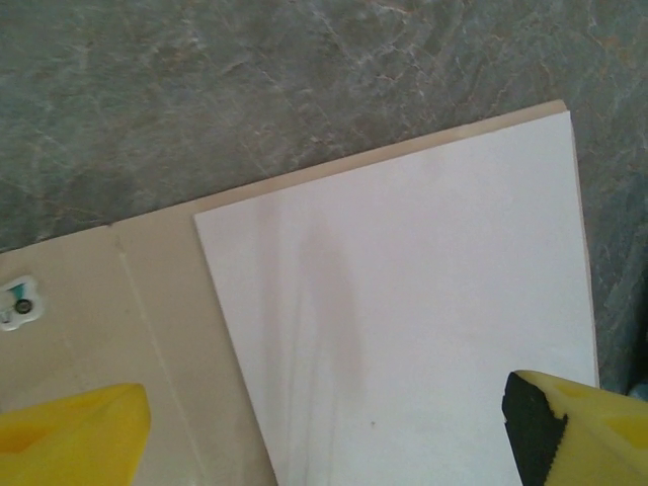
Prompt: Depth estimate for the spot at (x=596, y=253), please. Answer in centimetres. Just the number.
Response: 25.0

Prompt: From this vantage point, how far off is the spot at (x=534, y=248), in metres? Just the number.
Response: 0.212

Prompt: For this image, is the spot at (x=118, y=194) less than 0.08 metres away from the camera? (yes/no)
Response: no

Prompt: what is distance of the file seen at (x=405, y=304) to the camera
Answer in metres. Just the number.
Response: 0.166

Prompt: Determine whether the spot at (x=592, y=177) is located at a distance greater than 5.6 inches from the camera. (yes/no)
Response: yes

